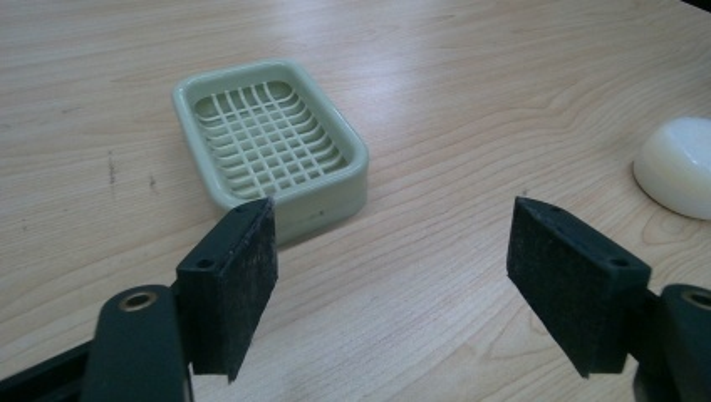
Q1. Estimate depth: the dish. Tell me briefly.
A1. Maybe 224 mm.

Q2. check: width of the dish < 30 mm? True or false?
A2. false

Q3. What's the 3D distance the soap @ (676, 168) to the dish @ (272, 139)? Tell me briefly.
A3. Around 241 mm.

